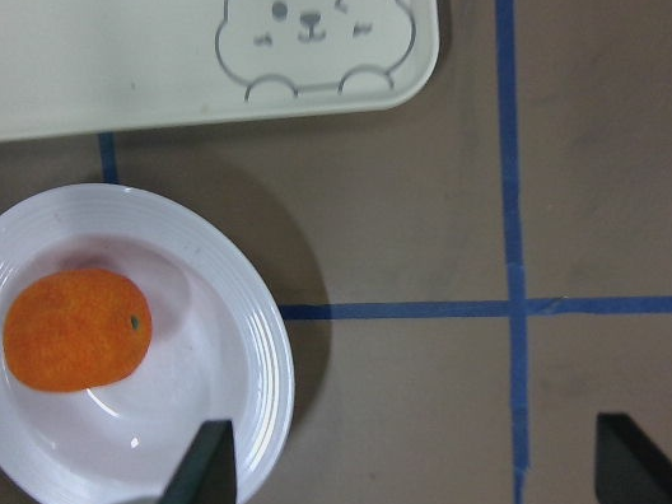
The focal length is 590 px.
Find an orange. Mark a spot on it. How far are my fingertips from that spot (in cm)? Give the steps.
Where the fingertips would meet: at (411, 430), depth ~ 16.0 cm
Orange: at (78, 329), depth ~ 31.9 cm
Ahead = object depth - fingertip depth = 31.9 - 16.0 = 15.9 cm
Right of the fingertips ~ -16.8 cm
Down from the fingertips ~ 0.2 cm
Distance = sqrt(ahead**2 + right**2 + down**2) = sqrt(15.9**2 + (-16.8)**2 + 0.2**2) = 23.1 cm
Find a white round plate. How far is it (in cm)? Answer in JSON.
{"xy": [89, 452], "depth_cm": 38.6}
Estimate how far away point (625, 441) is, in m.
0.130
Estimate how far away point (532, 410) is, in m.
0.359
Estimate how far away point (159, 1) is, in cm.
34.6
